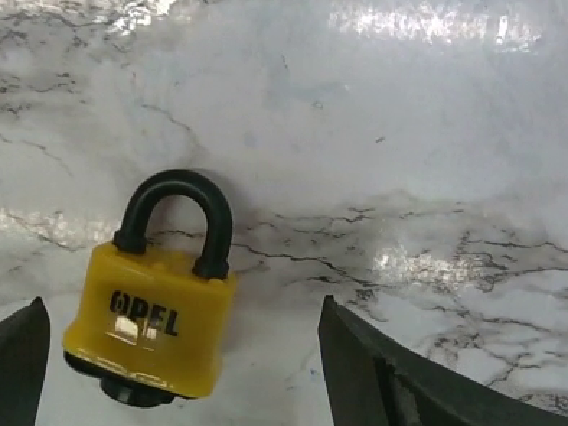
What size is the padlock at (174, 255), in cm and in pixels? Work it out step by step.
Actual span ~ 7.3 cm
Edges: (125, 403), (202, 175)
Span in pixels = sqrt((202 - 125)**2 + (403 - 175)**2) = 241 px
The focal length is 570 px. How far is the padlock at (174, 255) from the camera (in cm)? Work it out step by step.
Depth = focal length * actual span / span in pixels = 570 * 7.3 / 241 = 17.3 cm
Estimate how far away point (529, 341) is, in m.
0.180
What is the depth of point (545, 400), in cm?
18.6
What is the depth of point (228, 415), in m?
0.203
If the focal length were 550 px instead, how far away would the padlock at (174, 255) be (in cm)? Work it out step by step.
Depth = focal length * actual span / span in pixels = 550 * 7.3 / 241 = 16.7 cm
